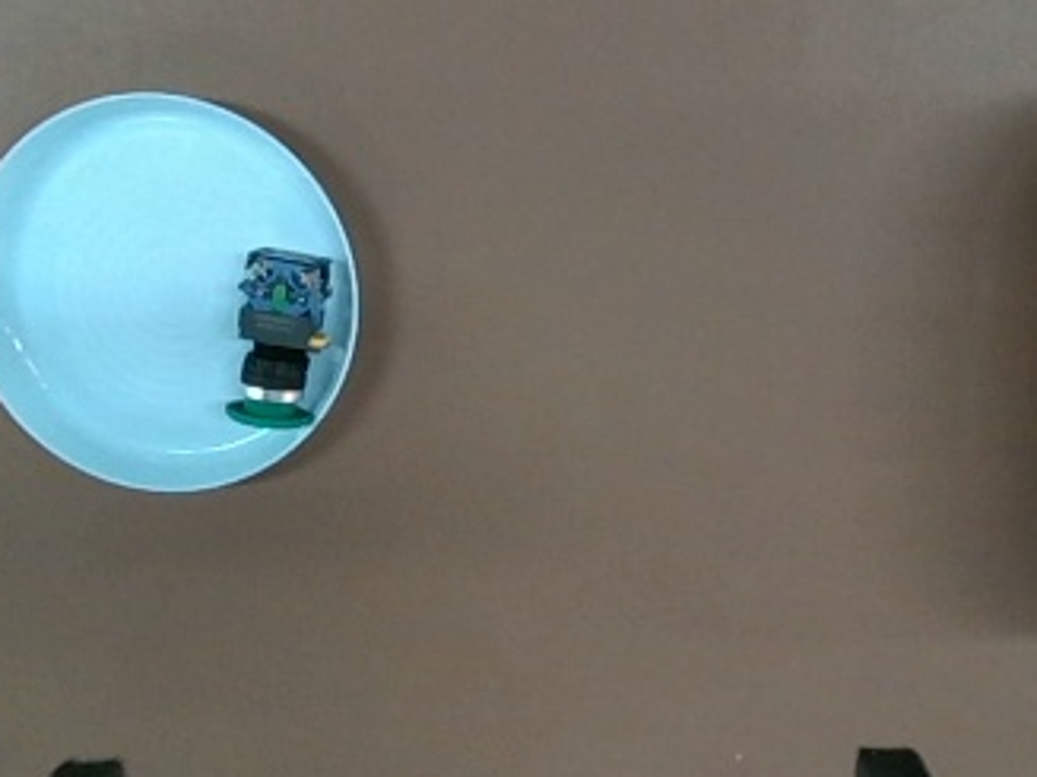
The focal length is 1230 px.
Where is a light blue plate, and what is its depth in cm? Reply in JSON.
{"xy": [118, 217], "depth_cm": 57.2}
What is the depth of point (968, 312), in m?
0.560
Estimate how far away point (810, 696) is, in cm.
59.7
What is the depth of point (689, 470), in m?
0.580
